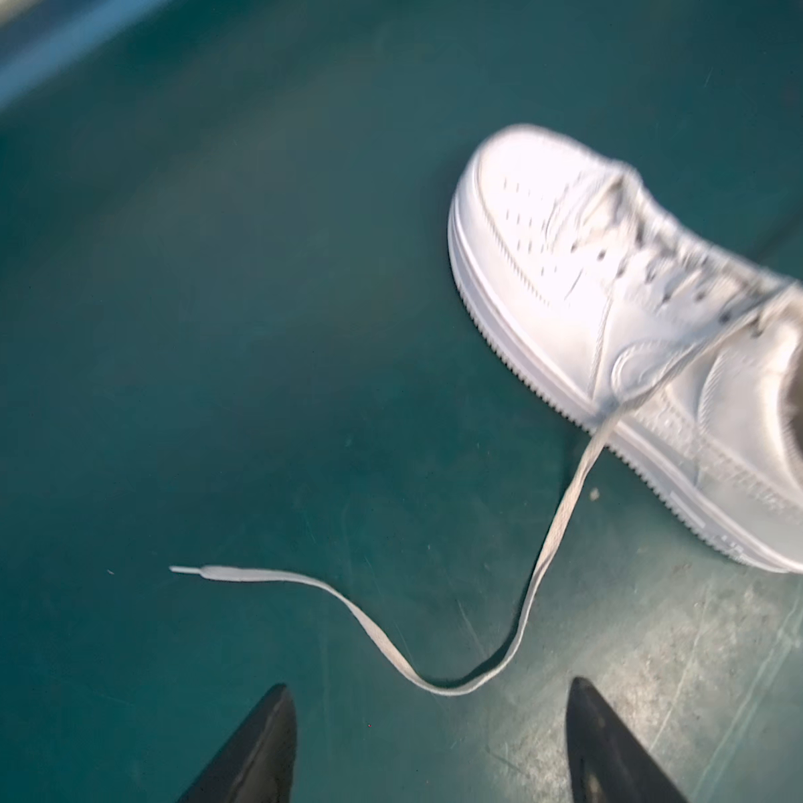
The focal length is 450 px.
(1) Quick one: fingertip distance to the shoe @ [714, 369]?
Solution: Distance from the claw tips to the shoe @ [714, 369] is estimated at 172mm.
